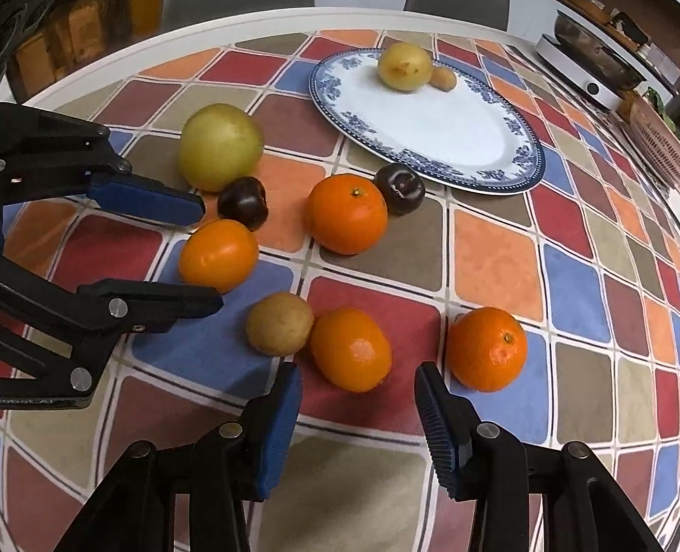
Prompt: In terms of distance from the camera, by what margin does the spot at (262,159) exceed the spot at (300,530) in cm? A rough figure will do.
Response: The gap is 9 cm.

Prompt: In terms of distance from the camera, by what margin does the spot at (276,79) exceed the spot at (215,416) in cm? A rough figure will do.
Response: The gap is 12 cm.

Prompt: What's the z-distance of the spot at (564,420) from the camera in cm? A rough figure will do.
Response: 14 cm.

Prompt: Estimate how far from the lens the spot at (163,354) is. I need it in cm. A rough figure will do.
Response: That's 13 cm.

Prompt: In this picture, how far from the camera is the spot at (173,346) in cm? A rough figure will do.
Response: I'd estimate 13 cm.

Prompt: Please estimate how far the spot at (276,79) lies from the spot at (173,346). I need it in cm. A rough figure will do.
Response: roughly 23 cm

